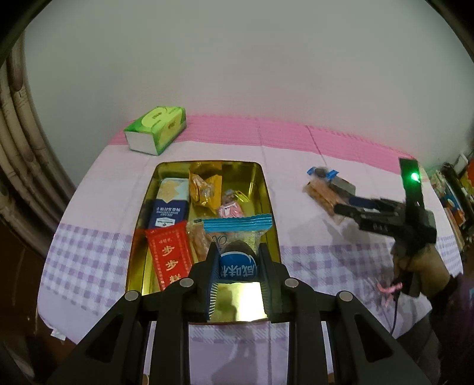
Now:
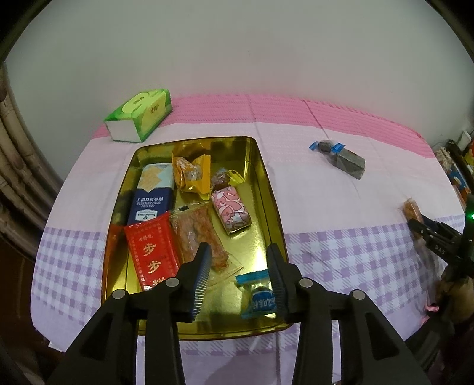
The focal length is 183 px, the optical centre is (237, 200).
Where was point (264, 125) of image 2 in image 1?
[269, 149]
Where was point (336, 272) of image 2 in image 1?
[322, 280]
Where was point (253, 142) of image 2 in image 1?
[259, 167]
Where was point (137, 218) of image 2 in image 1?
[157, 224]
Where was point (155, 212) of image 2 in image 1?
[173, 221]
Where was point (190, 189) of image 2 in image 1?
[203, 203]
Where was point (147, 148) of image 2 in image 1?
[167, 164]
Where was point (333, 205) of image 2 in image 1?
[323, 225]
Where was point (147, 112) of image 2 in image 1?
[166, 128]
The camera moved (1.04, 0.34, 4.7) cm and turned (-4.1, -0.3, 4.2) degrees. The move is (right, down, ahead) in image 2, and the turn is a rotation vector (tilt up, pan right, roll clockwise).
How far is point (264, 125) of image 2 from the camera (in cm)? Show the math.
Same point in image 1: (269, 149)
Lens distortion: too large to triangulate
Depth by eye ≈ 34.7 cm
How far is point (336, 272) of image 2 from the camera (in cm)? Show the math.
Same point in image 1: (322, 280)
Lens distortion: too large to triangulate
Depth by eye ≈ 18.4 cm
